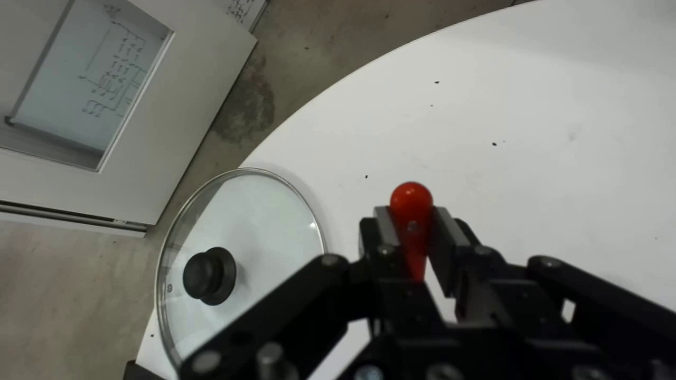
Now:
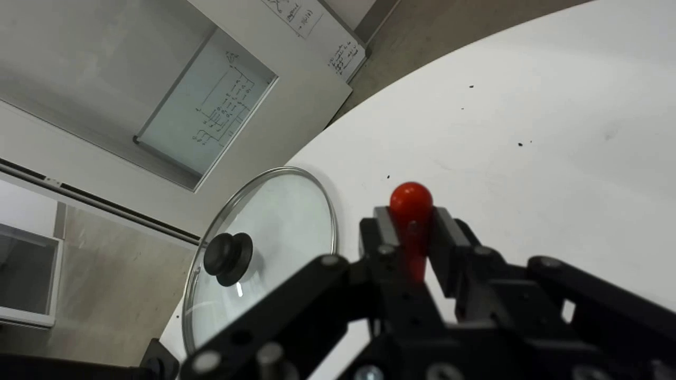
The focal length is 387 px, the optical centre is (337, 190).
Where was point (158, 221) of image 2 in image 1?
[60, 211]
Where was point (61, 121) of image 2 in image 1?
out of view
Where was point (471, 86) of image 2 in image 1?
[434, 82]
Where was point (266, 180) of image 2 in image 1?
[224, 181]
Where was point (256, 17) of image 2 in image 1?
out of view
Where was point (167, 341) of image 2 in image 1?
[147, 363]
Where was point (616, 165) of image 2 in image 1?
[580, 164]
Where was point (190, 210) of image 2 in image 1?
[97, 192]
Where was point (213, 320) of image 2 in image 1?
[200, 335]
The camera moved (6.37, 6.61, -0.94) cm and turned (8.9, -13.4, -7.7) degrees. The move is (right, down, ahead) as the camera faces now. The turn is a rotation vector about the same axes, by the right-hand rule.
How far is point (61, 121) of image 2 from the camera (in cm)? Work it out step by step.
Same point in image 1: out of view, so can't triangulate
Depth by eye: about 133.4 cm
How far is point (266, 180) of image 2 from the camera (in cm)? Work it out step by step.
Same point in image 1: (224, 181)
Lens distortion: small
Without the rotation = (224, 181) rotated by (-8.9, 13.4, 7.7) degrees = (315, 232)
Shift in y = 232 - 180 = 52 px
Pixels from centre = 232 - 190 = 42 px
Depth = (focal length * move down - pixels from centre * move ahead) / shift = (387 * 6.61 - 42 * (-0.94)) / 52 = (2558.07 - (-39.48)) / 52 = 2597.55 / 52 = 50.0 cm
